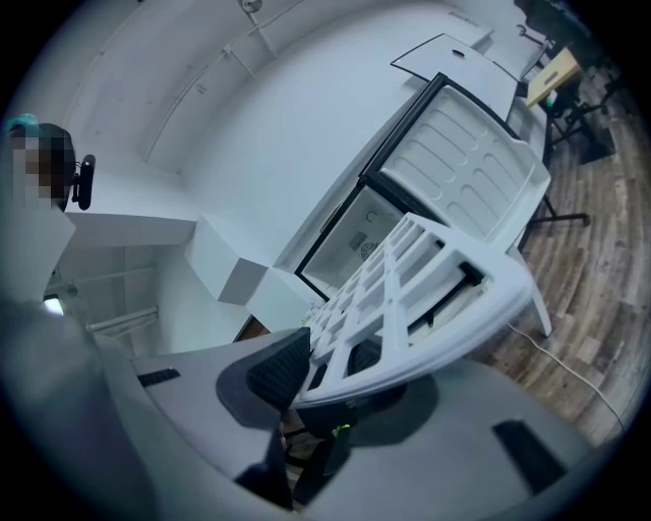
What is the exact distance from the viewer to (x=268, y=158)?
96.5 cm

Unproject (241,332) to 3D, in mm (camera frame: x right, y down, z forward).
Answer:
(-752, 666, 1193)

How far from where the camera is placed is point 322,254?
1.872ft

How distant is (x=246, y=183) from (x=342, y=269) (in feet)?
3.13

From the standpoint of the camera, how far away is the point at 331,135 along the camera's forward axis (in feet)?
2.83

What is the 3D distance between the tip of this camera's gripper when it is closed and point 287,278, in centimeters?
92.8

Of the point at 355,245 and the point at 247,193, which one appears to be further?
the point at 247,193

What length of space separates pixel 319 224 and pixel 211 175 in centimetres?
111.3

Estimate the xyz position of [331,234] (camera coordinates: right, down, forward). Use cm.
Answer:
(1.7, -7.3, 48.1)

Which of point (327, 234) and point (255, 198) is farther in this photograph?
point (255, 198)

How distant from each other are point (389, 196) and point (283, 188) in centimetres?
80.3

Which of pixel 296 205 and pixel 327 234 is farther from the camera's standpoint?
pixel 296 205

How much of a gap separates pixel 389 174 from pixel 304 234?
792 mm

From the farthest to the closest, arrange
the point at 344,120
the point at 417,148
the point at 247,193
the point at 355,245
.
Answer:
the point at 247,193, the point at 344,120, the point at 355,245, the point at 417,148

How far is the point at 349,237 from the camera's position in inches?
26.06

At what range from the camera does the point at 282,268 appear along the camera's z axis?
3.484 feet

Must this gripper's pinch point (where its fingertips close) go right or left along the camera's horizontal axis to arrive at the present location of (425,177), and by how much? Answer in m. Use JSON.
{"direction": "right", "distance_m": 0.251}

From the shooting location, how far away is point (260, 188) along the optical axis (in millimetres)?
990

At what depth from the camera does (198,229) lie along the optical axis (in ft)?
3.00

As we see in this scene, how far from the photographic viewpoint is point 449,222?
308 mm

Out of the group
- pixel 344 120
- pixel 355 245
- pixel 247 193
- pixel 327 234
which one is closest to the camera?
pixel 327 234

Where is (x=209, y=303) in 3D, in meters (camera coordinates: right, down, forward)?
(-1.110, 0.438, 1.223)

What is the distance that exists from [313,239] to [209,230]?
73.1 cm

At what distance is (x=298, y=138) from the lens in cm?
90.8

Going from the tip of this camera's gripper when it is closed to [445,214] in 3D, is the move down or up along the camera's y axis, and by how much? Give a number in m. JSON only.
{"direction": "up", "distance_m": 0.160}

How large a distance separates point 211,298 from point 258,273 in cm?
74.0

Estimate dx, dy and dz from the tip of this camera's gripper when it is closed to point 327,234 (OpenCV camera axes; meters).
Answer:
(0.011, -0.126, 0.375)
